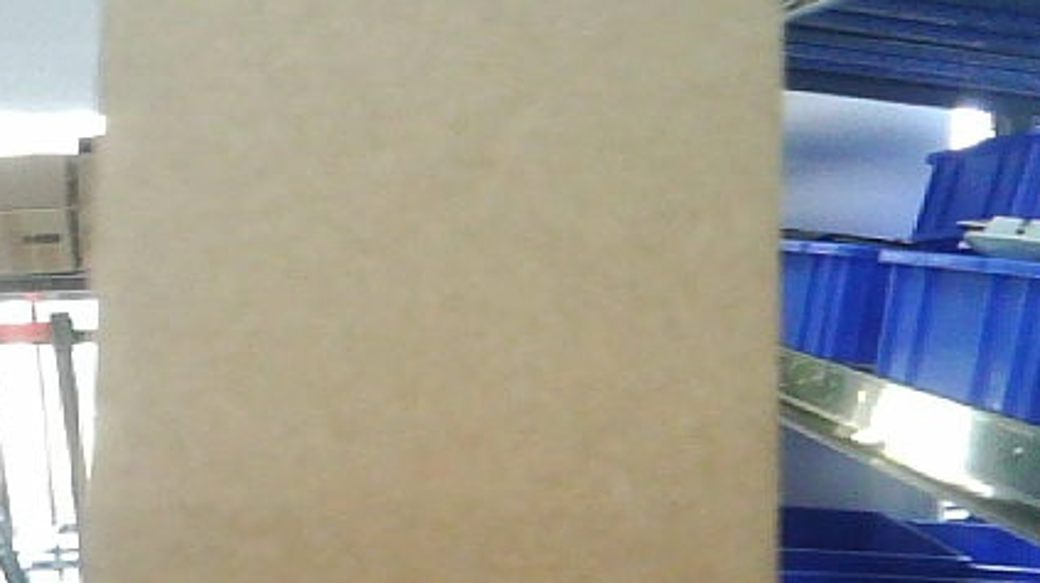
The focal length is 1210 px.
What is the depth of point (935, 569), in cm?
213.7
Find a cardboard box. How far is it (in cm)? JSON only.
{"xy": [431, 409], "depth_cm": 8.0}
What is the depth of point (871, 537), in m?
2.455
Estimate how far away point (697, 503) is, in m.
0.080
